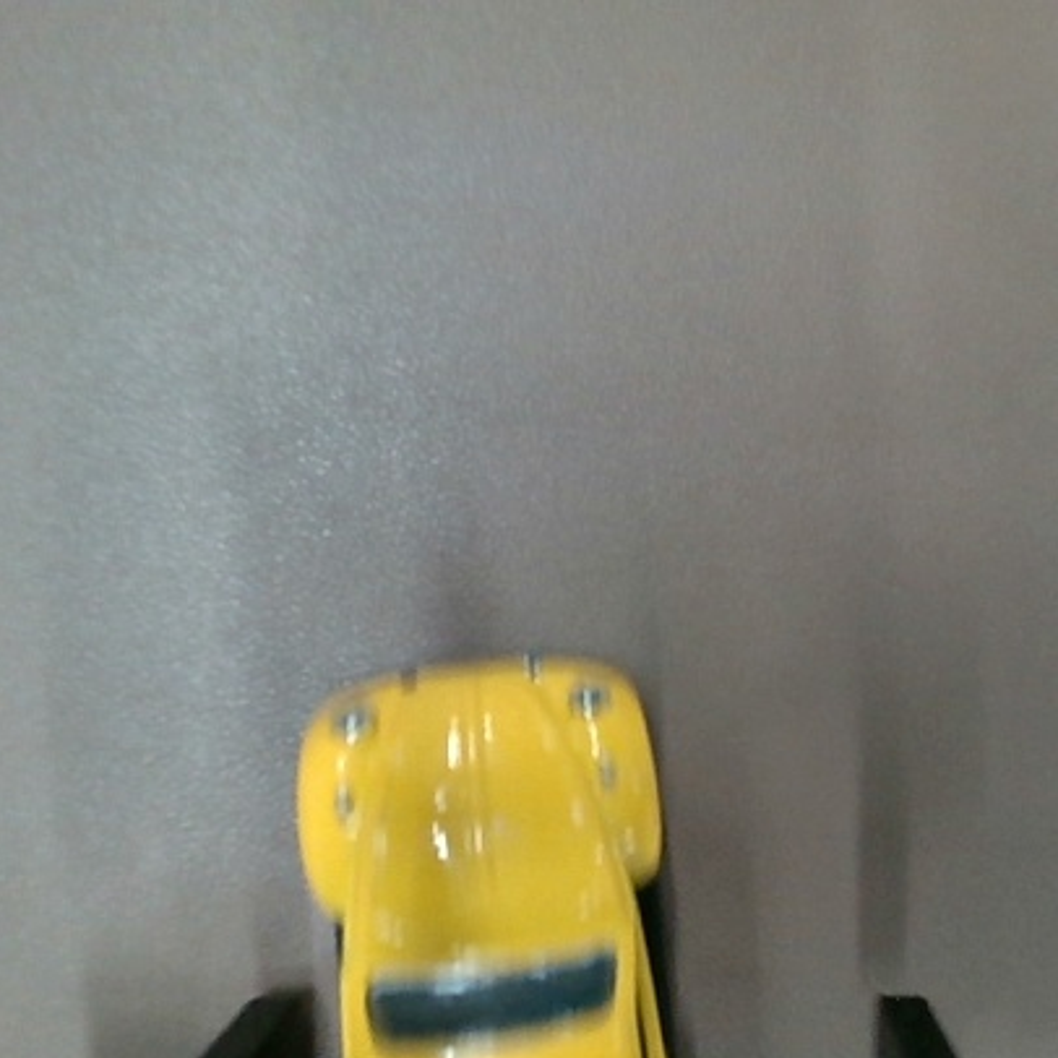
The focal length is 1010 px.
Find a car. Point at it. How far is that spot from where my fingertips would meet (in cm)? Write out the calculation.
Where the fingertips would meet: pixel (591, 1018), depth: about 16.4 cm
Car: pixel (496, 955), depth: about 12.5 cm
Ahead = object depth - fingertip depth = 12.5 - 16.4 = -3.9 cm
Right of the fingertips: about -0.9 cm
Down from the fingertips: about -2.3 cm
Distance = sqrt(ahead^2 + right^2 + down^2) = sqrt((-3.9)^2 + (-0.9)^2 + (-2.3)^2) = 4.6 cm
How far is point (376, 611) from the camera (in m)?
0.150
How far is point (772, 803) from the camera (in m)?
0.158
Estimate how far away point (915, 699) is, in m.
0.161
